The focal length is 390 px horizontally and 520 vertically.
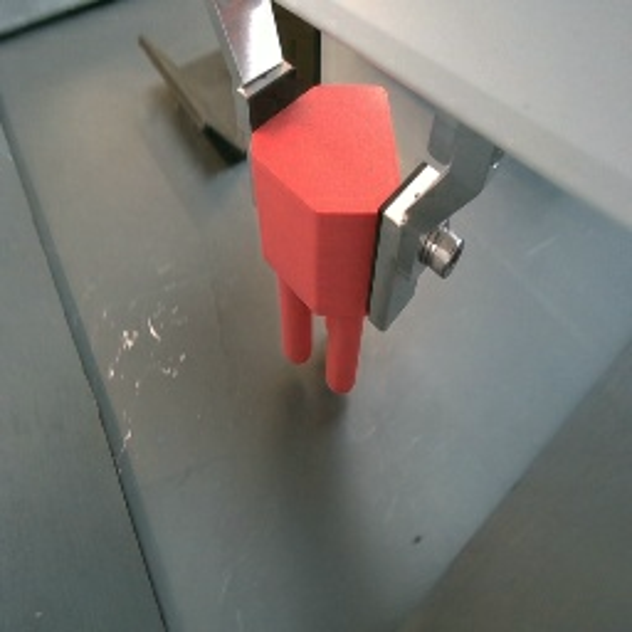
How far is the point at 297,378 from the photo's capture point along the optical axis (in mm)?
221

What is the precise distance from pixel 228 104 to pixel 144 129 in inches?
2.89

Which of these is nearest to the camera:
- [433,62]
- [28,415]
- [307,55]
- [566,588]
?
[433,62]

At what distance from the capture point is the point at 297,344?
0.195 m

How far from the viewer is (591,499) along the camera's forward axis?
0.158m

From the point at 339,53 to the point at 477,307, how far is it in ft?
0.811

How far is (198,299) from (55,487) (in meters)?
0.110

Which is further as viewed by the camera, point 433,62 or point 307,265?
point 307,265

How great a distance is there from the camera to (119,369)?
0.736ft

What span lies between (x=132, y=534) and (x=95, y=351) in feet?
0.309

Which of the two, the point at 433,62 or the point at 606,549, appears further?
the point at 606,549

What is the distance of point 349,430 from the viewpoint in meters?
0.207

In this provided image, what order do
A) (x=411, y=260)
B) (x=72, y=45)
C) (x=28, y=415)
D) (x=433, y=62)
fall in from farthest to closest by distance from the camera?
(x=72, y=45), (x=28, y=415), (x=411, y=260), (x=433, y=62)

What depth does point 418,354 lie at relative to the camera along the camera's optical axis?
22.7 centimetres

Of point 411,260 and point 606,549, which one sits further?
point 606,549

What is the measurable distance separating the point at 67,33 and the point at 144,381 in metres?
0.350

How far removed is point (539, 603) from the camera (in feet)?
0.452

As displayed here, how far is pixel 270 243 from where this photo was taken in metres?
0.148

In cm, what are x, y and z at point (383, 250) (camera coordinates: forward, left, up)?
(11.9, -2.3, 1.5)

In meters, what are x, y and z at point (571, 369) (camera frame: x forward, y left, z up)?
(0.222, -0.153, -0.023)

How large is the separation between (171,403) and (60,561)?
0.077 m

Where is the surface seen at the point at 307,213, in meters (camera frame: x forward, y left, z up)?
(0.119, 0.000, 0.024)

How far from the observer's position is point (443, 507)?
0.189 meters
